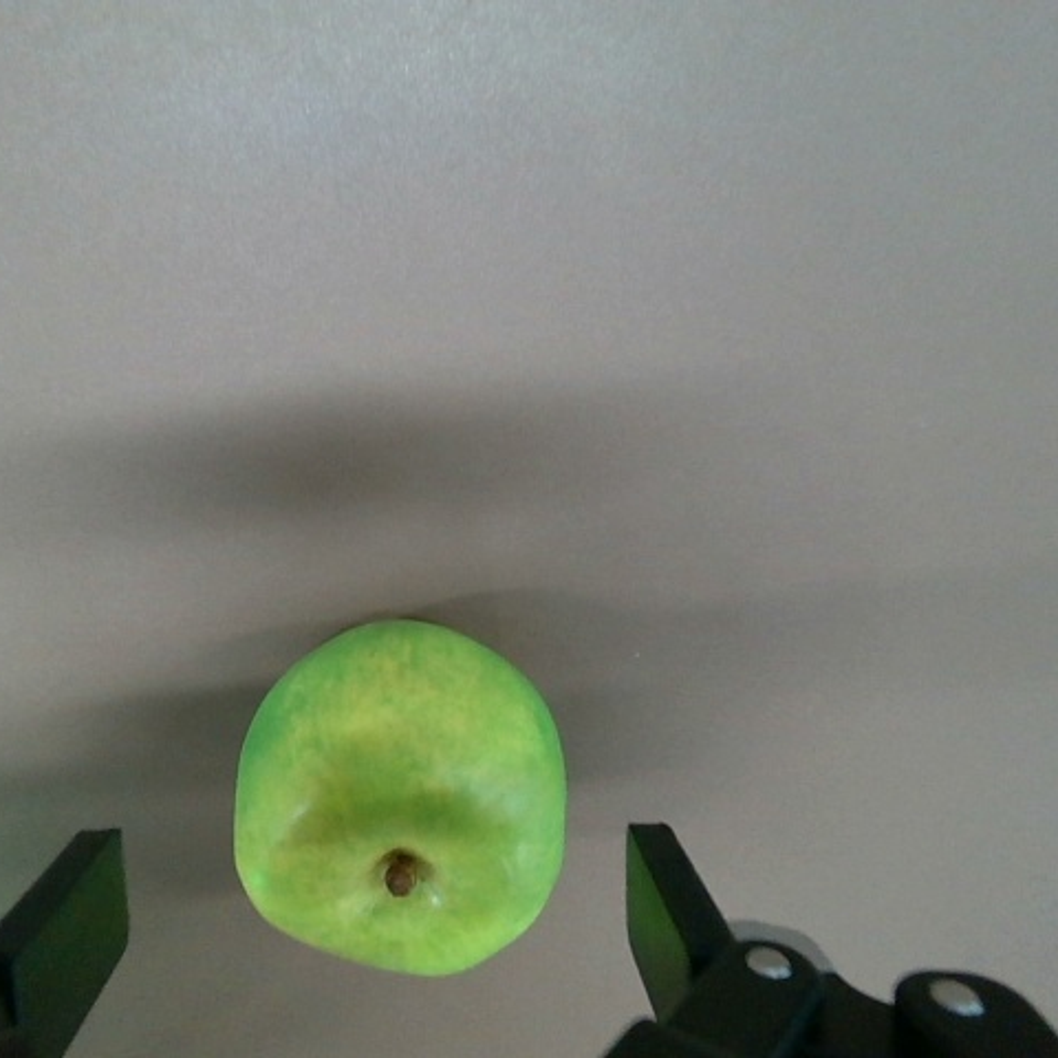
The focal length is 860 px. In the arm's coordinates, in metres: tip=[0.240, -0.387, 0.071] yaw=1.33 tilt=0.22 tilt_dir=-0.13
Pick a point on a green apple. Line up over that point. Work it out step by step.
Green apple: at (400, 776)
Where the gripper would land: (378, 803)
Error right in the image ≈ 0.004 m
Error up in the image ≈ 0.004 m
Image right, in the arm's axes = (cos(yaw), sin(yaw)) = (cos(1.33), sin(1.33)) = (0.238, 0.971)
Image up, in the arm's axes = (-sin(yaw), cos(yaw)) = (-0.971, 0.238)
Move = error right × image right + error up × image up = 0.004 × (0.238, 0.971) + 0.004 × (-0.971, 0.238) = (-0.003, 0.005) m
New position = tip + move = (0.240, -0.387) + (-0.003, 0.005) = (0.237, -0.382) m
Distance to move = √((-0.003)² + 0.005²) = 0.006 m
Lined up before the move (within 0.02 m)? 0.006 < 0.02, so yes
